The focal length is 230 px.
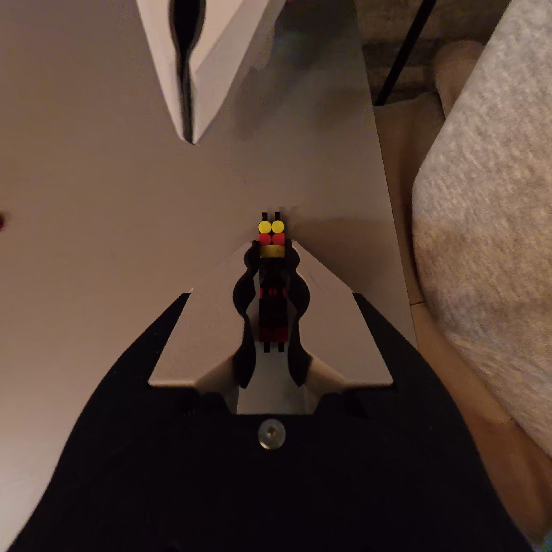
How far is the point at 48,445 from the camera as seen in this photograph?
0.133m

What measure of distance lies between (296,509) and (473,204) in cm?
16.4

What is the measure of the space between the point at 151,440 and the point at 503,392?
18.1cm

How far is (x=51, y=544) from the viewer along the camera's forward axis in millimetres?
37

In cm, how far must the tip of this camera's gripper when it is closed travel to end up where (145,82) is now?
16.3

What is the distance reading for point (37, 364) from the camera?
14.0 centimetres

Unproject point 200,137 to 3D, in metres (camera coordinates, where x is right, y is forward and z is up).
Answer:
(-0.034, 0.102, 0.061)

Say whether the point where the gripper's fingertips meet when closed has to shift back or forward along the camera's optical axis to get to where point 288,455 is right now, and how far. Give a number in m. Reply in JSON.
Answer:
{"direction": "back", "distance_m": 0.106}

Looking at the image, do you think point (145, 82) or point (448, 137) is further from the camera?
point (145, 82)

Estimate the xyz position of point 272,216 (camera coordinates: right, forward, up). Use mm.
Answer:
(-2, 156, 40)

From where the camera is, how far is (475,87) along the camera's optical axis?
12.0cm

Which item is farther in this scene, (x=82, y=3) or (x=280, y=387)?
(x=82, y=3)

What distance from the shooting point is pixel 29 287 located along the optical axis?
148mm

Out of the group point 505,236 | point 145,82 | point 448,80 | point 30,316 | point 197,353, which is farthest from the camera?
point 448,80

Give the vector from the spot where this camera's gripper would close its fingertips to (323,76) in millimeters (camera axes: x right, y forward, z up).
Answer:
(35, 21, 135)

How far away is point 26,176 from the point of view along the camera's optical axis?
160mm

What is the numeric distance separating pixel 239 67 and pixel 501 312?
16.6 centimetres

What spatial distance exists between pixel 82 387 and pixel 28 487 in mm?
57

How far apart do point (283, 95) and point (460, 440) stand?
21.1 centimetres

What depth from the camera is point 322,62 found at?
0.574 feet

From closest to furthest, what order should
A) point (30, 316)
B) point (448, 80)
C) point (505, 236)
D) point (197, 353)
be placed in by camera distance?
point (197, 353)
point (505, 236)
point (30, 316)
point (448, 80)

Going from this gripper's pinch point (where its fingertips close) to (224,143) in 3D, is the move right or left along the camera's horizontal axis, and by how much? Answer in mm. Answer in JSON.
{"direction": "left", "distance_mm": 36}

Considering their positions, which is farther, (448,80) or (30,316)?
(448,80)

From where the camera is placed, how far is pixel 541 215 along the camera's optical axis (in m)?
0.112

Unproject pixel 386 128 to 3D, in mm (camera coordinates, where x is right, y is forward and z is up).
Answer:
(84, 175, 112)

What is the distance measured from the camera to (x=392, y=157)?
0.560 ft

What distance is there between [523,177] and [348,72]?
13.7 centimetres
